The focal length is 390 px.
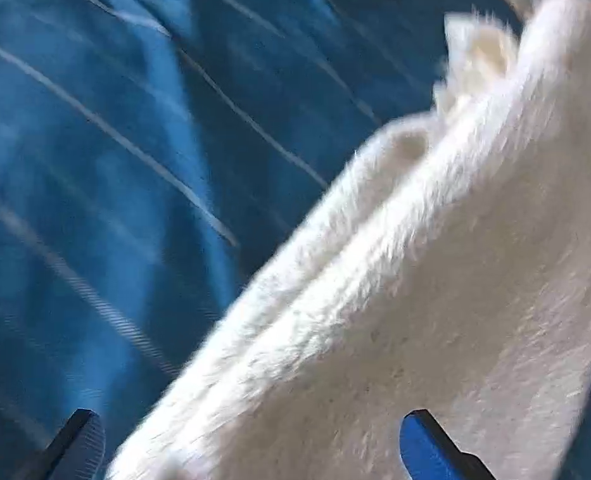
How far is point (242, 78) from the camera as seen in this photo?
0.685 ft

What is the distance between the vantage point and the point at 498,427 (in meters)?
0.175

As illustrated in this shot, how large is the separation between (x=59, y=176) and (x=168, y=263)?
0.229ft

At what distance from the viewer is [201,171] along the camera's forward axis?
7.27 inches

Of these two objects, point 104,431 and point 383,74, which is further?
point 383,74

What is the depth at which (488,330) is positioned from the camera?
17.5 centimetres

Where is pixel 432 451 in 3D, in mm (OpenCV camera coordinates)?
(38, 54, 86)

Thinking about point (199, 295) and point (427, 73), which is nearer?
point (199, 295)

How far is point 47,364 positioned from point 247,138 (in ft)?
0.485

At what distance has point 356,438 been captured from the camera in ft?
0.484

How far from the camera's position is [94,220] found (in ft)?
0.525

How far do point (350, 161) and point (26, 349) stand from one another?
0.194 metres

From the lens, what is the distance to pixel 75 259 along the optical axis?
6.02 inches

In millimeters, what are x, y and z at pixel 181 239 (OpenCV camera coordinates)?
(-52, -1, 173)

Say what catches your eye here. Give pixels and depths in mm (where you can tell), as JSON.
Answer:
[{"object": "blue bedspread", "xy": [26, 157], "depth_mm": 154}, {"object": "white fuzzy garment", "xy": [406, 303]}]

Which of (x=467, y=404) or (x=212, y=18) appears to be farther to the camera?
(x=212, y=18)

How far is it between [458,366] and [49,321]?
0.627ft

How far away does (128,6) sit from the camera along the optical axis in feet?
0.644
